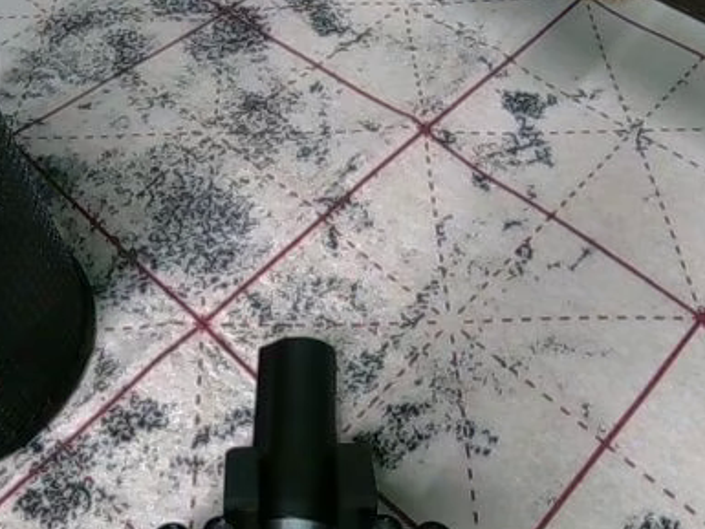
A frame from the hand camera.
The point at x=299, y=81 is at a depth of 0.256 meters.
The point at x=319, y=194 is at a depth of 0.229 meters.
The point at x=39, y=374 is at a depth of 0.173 meters.
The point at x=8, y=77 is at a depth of 0.251 meters.
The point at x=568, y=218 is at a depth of 0.231 meters.
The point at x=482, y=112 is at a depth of 0.253 meters.
